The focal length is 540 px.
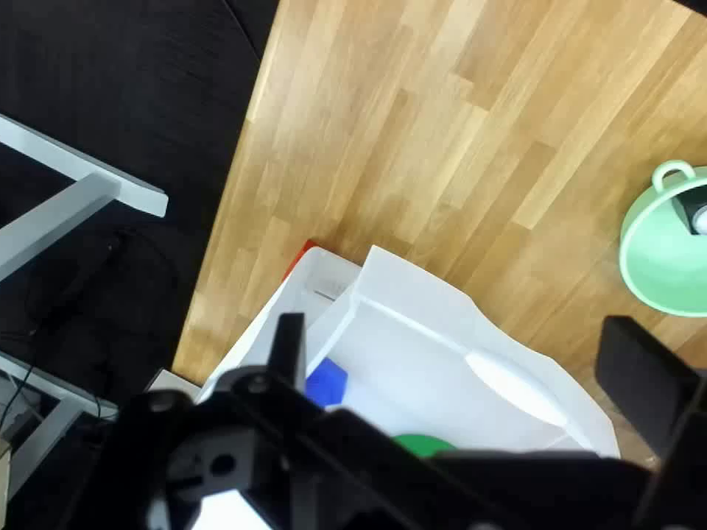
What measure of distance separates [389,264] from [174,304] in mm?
1663

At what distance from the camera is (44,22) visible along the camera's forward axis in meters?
1.441

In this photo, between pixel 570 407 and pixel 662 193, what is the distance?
0.258 m

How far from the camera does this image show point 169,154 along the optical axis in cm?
158.4

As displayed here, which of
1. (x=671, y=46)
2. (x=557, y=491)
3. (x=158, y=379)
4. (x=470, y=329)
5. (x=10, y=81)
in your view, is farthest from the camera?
(x=10, y=81)

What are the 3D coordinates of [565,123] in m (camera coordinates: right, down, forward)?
(0.215, -0.144, 0.550)

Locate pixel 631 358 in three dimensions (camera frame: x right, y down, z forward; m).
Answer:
(0.073, 0.025, 0.142)

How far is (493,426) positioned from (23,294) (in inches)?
82.60

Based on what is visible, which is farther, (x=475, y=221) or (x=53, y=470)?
(x=53, y=470)

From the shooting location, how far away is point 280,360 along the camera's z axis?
0.130 metres

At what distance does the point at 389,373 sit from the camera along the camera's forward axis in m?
0.493

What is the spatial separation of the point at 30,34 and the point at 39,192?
1.655 ft

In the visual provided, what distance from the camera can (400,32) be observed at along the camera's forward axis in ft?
1.757

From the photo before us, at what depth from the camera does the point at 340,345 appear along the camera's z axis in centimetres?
48.5

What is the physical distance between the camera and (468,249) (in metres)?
0.655

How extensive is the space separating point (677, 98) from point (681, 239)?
15.4 centimetres

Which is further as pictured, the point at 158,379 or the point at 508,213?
the point at 158,379

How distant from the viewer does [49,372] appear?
90.80 inches

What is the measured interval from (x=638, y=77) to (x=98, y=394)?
7.758 ft

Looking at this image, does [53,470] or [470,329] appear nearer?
[470,329]

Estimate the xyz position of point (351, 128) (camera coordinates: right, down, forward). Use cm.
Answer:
(-0.2, -15.2, 60.2)

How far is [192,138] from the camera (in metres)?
1.535

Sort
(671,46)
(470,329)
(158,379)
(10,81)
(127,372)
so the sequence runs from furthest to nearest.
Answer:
(127,372), (10,81), (158,379), (671,46), (470,329)
